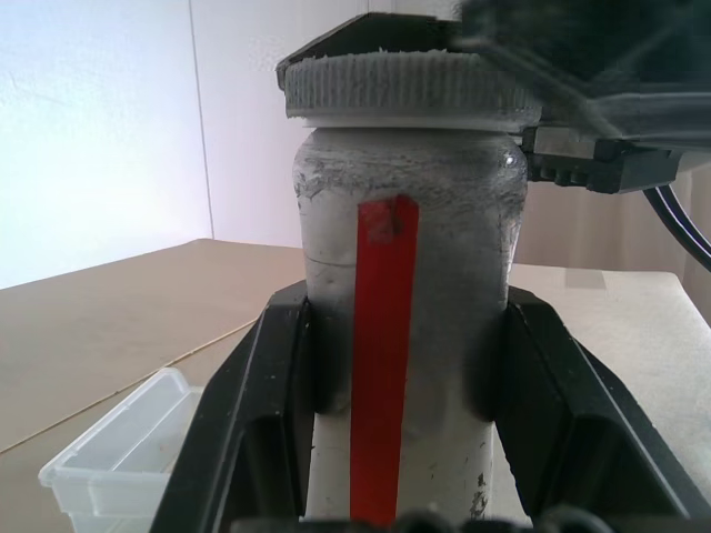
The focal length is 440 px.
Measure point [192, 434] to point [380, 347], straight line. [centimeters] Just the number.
3.1
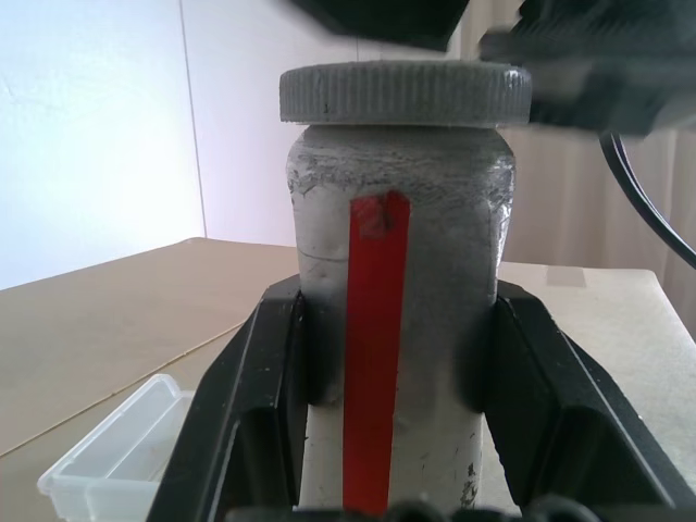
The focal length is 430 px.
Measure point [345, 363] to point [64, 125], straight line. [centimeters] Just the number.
79.0
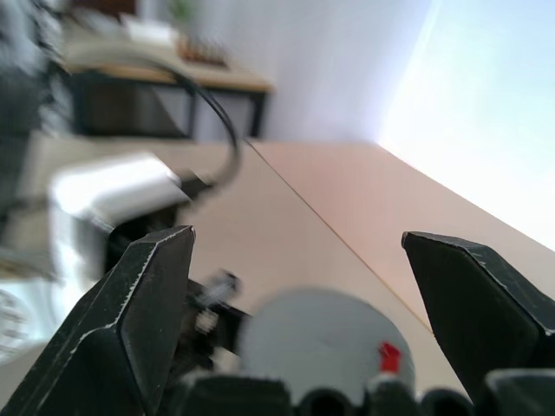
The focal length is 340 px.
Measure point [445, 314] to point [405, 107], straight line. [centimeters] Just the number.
87.3
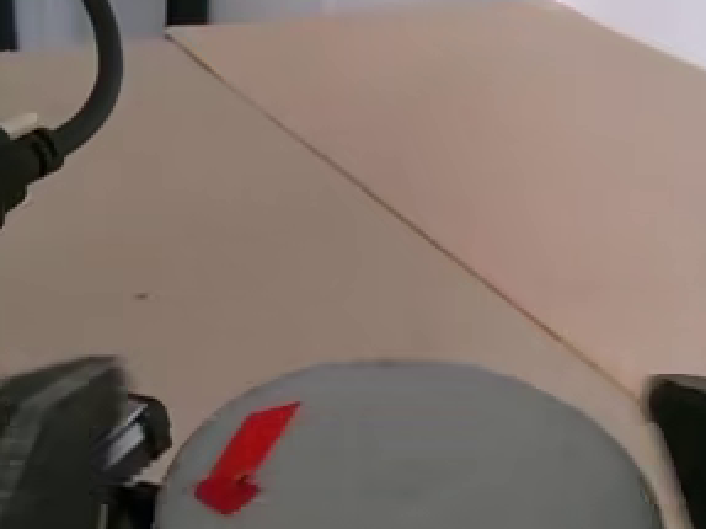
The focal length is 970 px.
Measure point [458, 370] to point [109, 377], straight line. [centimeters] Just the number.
3.7
